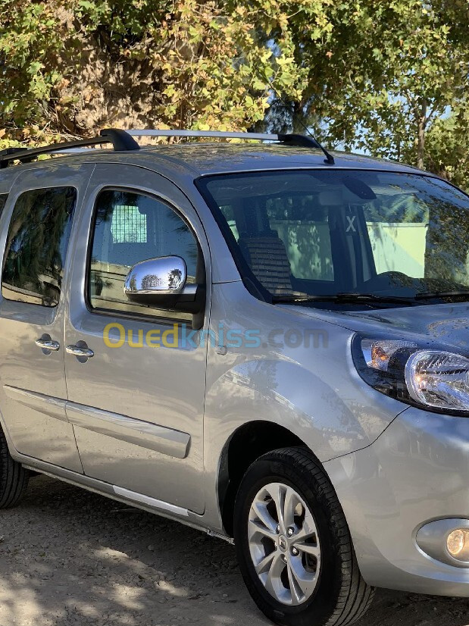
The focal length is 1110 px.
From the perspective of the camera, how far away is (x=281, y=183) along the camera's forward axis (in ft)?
16.5

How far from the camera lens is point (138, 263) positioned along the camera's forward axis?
15.8 feet

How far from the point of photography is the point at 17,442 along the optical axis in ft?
19.9

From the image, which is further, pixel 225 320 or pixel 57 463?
pixel 57 463

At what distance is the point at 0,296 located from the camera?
613 centimetres

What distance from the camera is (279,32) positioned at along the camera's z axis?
17.4 meters

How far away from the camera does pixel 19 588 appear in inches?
197

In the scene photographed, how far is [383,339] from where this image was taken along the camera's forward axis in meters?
4.02

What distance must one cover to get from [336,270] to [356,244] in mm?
339

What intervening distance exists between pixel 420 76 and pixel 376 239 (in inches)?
526

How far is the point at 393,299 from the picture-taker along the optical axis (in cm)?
457

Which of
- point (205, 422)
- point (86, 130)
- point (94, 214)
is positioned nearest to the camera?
point (205, 422)

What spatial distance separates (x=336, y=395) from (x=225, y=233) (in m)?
1.02

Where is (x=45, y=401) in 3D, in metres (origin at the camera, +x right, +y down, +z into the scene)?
(-0.97, 0.45, 5.64)

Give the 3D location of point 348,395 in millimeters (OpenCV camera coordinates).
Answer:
(410, 297, 3971)

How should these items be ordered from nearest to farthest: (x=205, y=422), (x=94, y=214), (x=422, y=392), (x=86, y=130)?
(x=422, y=392) < (x=205, y=422) < (x=94, y=214) < (x=86, y=130)

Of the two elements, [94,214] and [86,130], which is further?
[86,130]

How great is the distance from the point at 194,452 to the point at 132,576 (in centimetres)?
85

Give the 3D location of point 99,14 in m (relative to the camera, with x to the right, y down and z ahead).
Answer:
(-1.58, -3.50, 13.04)

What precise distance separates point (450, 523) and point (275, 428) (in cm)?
88

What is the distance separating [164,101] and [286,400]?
34.1 feet

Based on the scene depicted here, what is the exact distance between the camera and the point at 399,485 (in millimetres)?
3821

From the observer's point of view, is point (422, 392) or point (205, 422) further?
point (205, 422)
